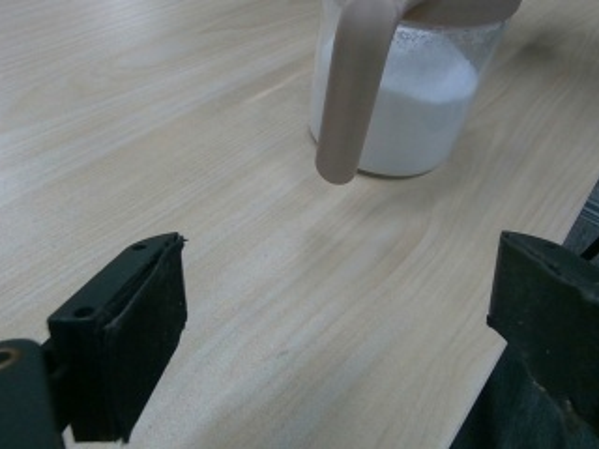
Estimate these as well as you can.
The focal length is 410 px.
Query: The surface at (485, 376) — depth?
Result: Approx. 0.137 m
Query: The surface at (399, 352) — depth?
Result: Approx. 0.142 m
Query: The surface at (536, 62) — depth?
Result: Approx. 0.310 m
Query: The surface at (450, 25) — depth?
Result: Approx. 0.141 m
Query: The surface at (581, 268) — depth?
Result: Approx. 0.074 m
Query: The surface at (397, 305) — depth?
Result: Approx. 0.154 m
